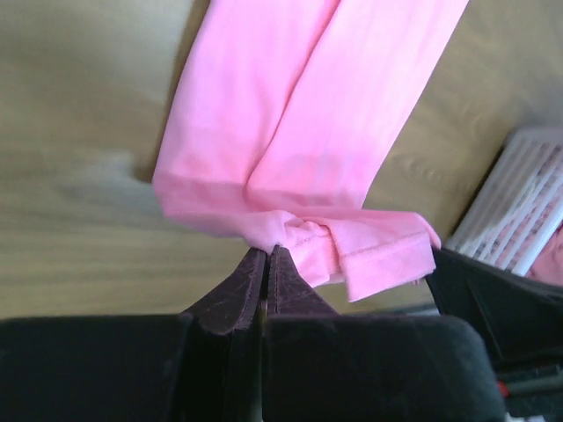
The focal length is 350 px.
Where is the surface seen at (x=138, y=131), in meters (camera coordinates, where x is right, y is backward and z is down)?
(-0.075, -0.176, -0.043)

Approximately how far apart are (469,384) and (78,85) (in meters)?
0.178

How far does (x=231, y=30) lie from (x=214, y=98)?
0.035m

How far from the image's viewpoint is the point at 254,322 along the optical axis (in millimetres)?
90

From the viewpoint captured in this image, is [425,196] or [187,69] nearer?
[187,69]

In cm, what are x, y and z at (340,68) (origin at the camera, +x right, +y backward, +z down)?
(3.8, -22.7, -9.8)

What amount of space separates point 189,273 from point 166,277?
1.6cm

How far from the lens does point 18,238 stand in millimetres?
166

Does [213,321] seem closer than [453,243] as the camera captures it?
Yes

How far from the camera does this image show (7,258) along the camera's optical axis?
16.7cm

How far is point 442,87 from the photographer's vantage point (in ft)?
1.013

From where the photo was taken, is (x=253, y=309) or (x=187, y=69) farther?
(x=187, y=69)

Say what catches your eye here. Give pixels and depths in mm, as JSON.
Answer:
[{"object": "white tray", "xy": [528, 202], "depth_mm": 401}]

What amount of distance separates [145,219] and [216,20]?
0.375ft

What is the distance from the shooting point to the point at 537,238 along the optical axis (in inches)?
15.27

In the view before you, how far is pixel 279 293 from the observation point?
9.2cm

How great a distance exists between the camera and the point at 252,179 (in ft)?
0.724

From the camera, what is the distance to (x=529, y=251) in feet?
1.294
